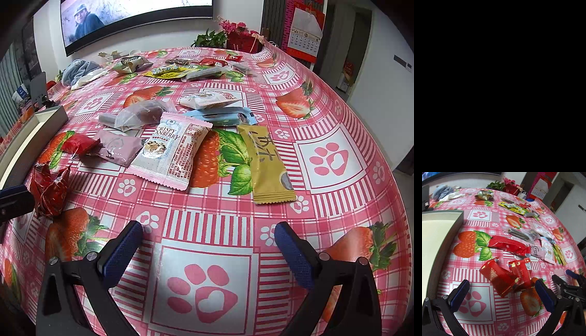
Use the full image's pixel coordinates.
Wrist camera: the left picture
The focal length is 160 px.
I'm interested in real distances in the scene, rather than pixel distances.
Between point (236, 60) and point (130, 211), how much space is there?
45.8 cm

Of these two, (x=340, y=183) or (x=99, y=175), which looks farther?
(x=99, y=175)

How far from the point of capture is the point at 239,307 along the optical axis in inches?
3.13

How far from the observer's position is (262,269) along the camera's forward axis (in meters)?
0.095

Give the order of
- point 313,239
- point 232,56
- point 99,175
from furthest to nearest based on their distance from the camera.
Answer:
point 232,56 > point 99,175 > point 313,239

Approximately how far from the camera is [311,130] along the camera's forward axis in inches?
6.60

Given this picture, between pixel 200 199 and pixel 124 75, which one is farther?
pixel 124 75

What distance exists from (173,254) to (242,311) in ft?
0.211

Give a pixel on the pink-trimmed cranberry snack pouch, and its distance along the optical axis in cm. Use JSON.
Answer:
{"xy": [172, 152], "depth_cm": 13.3}

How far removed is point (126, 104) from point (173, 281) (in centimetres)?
25.7

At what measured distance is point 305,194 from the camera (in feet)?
0.421

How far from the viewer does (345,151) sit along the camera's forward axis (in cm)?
12.2

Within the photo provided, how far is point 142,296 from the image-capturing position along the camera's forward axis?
0.081 m

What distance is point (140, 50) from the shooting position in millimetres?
1182

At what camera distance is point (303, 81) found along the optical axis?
204mm

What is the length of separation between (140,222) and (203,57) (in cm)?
48.6

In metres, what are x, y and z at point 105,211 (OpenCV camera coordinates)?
(-0.091, 0.030, 0.117)

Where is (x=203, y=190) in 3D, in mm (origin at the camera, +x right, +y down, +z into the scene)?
(-4, 11, 132)
